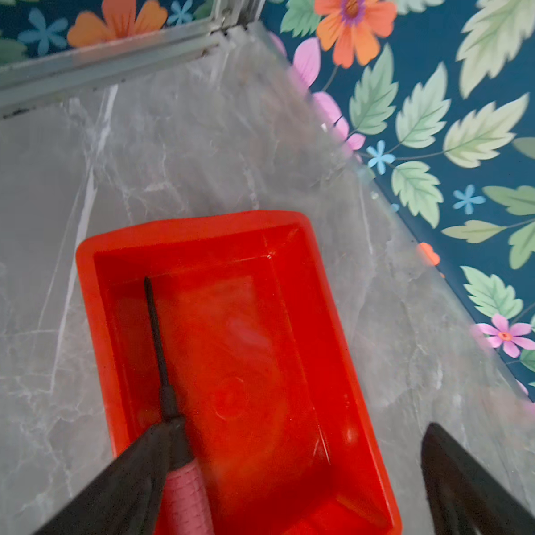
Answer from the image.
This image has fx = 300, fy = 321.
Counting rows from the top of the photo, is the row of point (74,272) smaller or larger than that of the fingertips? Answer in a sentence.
The row number is smaller for point (74,272).
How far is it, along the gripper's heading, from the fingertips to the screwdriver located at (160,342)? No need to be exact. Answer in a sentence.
That'd be 0.08 metres.
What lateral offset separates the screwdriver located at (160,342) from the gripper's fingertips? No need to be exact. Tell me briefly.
Something like 0.09 metres left.
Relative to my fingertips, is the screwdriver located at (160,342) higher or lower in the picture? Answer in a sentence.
The screwdriver located at (160,342) is higher in the picture.
